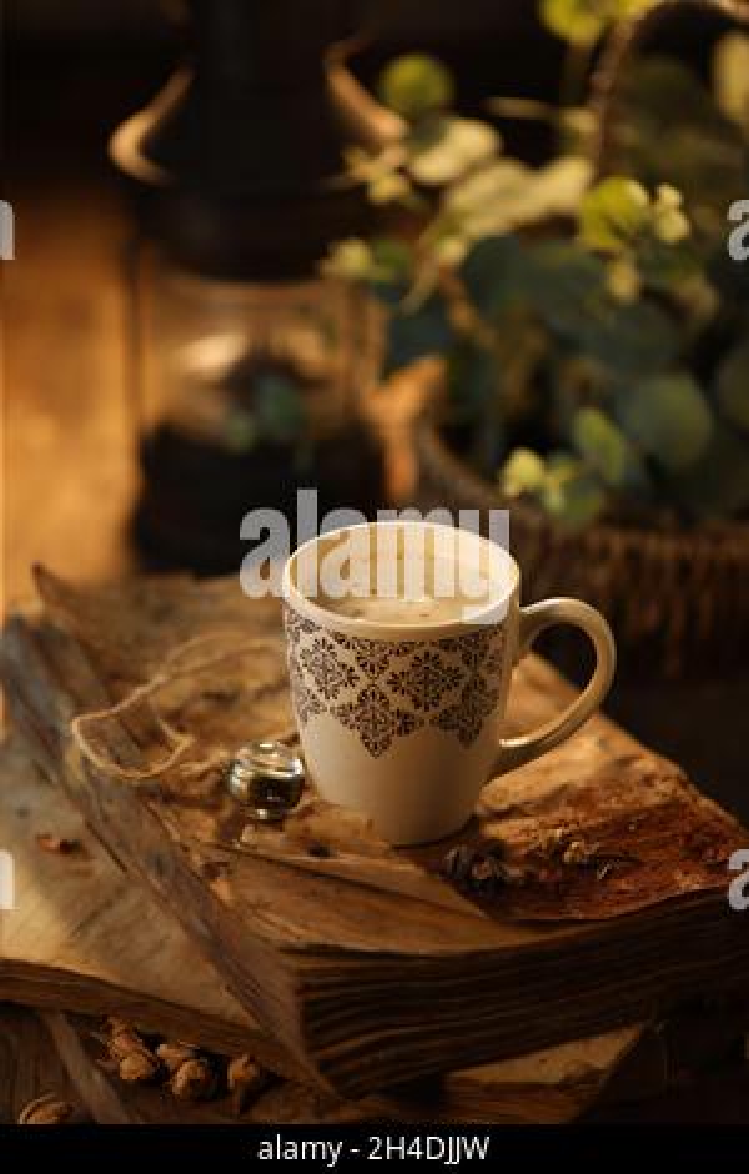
Give the 3D distance separating the small silver bell seen at column 265, row 780 and the mug handle seen at column 587, row 695. Use cm. Digits only. -> 11.7
Give the 3D distance separating the white ceramic mug seen at column 418, row 678 and the point at column 453, row 628. Use cm. Digits only. -> 2.1
Give the 3D distance separating the point at column 263, row 580 and the point at column 220, row 820. Use cm. Digits only. -> 18.2
What's the range from the camera to the mug handle seen at column 587, row 695 (cm)? Digits only. -> 103.9
Quick one: depth of the white ceramic mug seen at column 418, row 678 (cm)? Digits only. -> 99.0
Estimate how far from the lens the point at column 453, row 628 is. Use cm. Digits only. -> 98.4
At what distance from the camera does the small silver bell seen at column 265, row 780 appear (cm)? Digits only. -> 101.9
